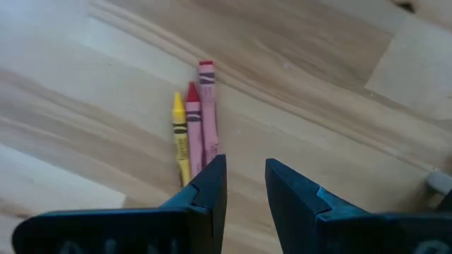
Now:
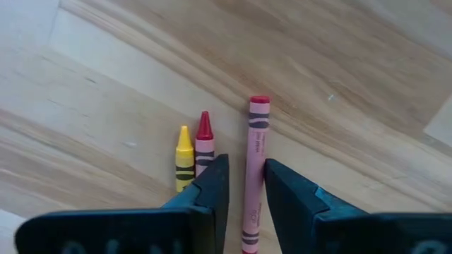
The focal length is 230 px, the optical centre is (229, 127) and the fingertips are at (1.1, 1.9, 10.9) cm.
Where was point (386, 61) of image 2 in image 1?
[327, 33]
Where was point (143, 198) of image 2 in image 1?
[147, 150]
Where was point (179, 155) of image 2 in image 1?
[174, 115]
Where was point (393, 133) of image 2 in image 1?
[339, 90]
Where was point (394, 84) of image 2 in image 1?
[335, 51]
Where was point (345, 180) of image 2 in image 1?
[305, 131]
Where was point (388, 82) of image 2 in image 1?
[329, 49]
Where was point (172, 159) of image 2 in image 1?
[169, 118]
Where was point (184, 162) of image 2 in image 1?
[178, 120]
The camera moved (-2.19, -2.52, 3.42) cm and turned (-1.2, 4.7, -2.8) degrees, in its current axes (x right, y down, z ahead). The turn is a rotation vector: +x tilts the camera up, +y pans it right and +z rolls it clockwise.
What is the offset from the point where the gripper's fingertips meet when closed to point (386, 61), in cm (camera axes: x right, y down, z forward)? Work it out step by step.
Same point in image 1: (327, 33)
Lens distortion: small
With the camera's turn undone = (327, 33) rotated by (1.2, -4.7, 2.8) degrees = (311, 35)
Parallax in x = 311 − 386 = -75 px
Pixels from centre = 311 − 229 = 82 px
Depth = (focal length × move right − pixels from centre × move ahead) / parallax = (230 × (-2.19) − 82 × 3.42) / (-75) = (-503.7 − 280.44) / (-75) = -784.14 / (-75) = 10.5 cm
Right of the camera ≈ 7.3 cm
Down from the camera ≈ -3.1 cm
Offset = (right, down, depth) − fingertips = (7.3, -3.1, 10.5) − (1.1, 1.9, 10.9) = (6.2, -5.0, -0.4) cm
Between the fingers? no
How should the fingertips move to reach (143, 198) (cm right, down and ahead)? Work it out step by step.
Same point in image 1: (147, 150)
Lens distortion: small
With the camera's turn undone = (147, 150) rotated by (1.2, -4.7, 2.8) degrees = (124, 141)
Parallax in y = 141 − 198 = -57 px
Pixels from centre = 141 − 127 = 14 px
Depth = (focal length × move down − pixels from centre × move ahead) / parallax = (230 × (-2.52) − 14 × 3.42) / (-57) = (-579.6 − 47.88) / (-57) = -627.48 / (-57) = 11.0 cm
Right of the camera = (x − centre x) × depth / focal length = (143 − 229) × 11.0 / 230 = -4.1 cm
Down from the camera = (y − centre y) × depth / focal length = (198 − 127) × 11.0 / 230 = 3.4 cm
Offset = (right, down, depth) − fingertips = (-4.1, 3.4, 11.0) − (1.1, 1.9, 10.9) = (-5.2, 1.5, 0.1) cm
Between the fingers? no
